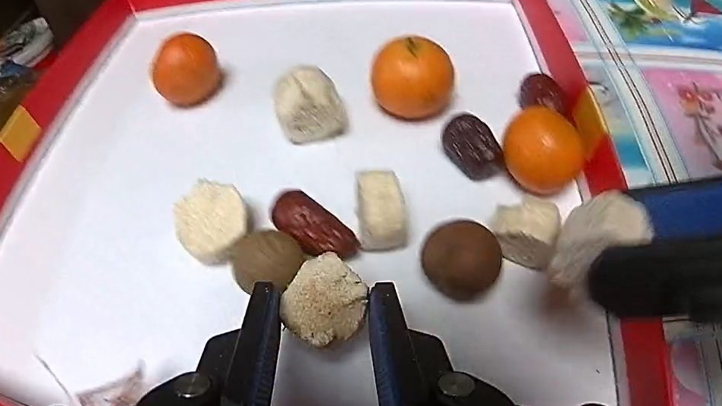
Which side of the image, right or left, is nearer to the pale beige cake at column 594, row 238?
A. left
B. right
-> B.
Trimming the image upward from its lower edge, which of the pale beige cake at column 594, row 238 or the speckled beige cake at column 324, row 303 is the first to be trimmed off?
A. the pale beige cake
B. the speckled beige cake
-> B.
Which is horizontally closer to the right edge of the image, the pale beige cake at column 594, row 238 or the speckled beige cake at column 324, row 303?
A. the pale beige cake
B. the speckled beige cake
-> A.
